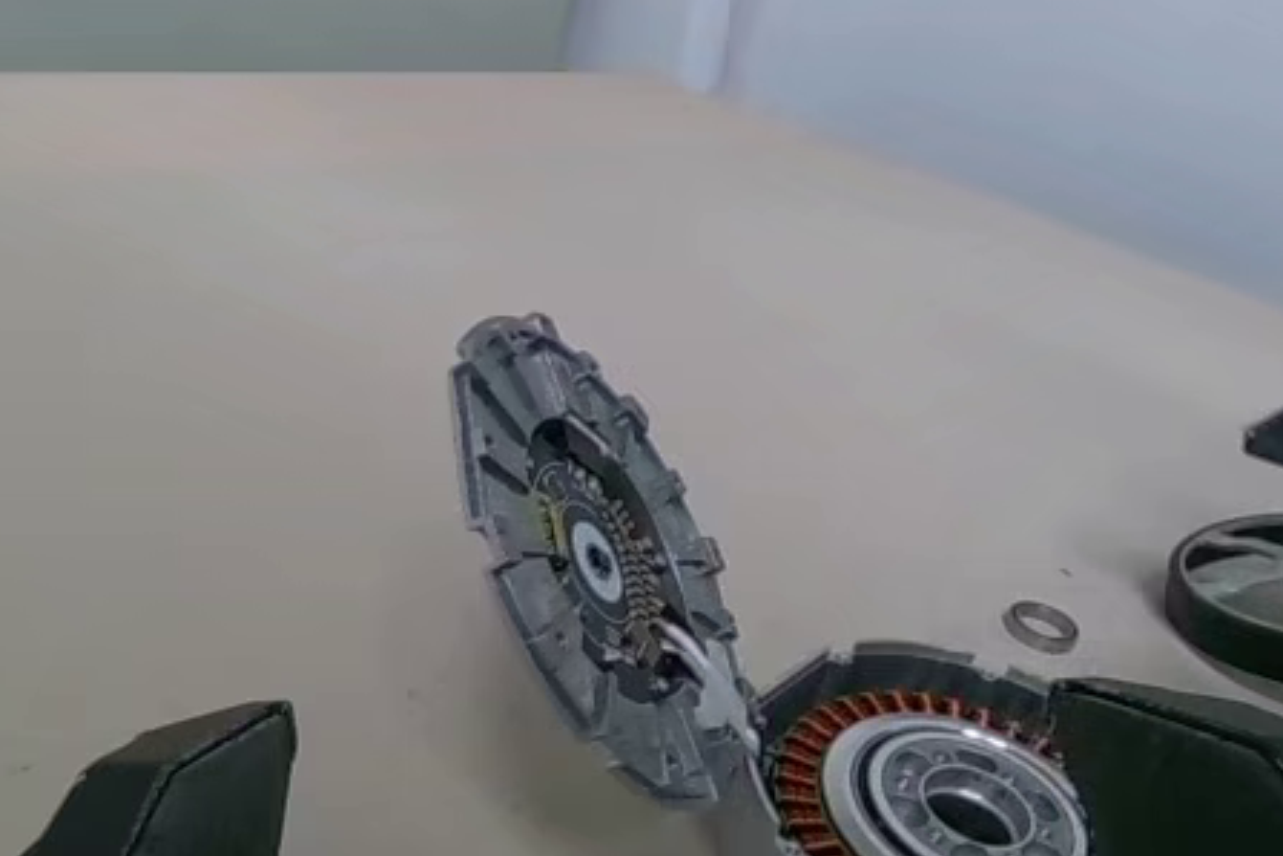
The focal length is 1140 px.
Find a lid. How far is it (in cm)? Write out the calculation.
Pixel: (607, 570)
Opposite edges: (484, 322), (717, 790)
Span in the image = √((717 − 484)² + (790 − 322)²) = 523 px
Actual span ≈ 7.6 cm
Depth = focal length × actual span / span in the image = 1140 × 7.6 / 523 = 16.6 cm
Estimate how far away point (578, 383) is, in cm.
18.5
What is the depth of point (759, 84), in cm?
87.1
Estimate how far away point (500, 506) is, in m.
0.148
